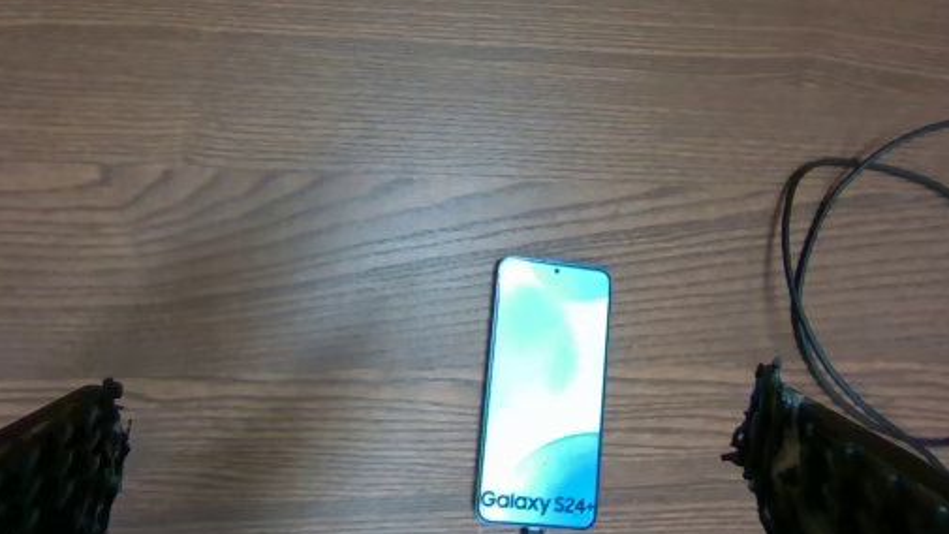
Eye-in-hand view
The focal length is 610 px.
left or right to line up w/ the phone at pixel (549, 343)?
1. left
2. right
2. right
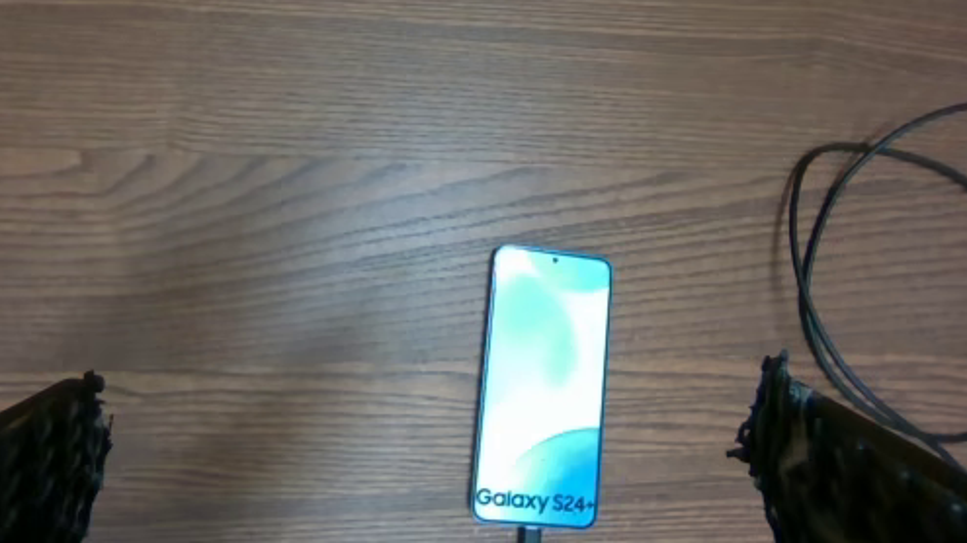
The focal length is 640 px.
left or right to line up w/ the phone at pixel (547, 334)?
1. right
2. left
1. right
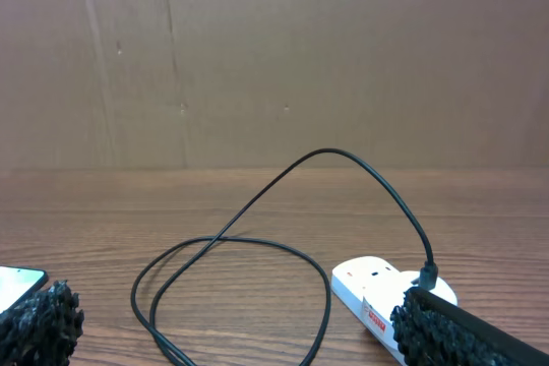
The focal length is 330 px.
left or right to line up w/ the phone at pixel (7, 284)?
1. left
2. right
1. left
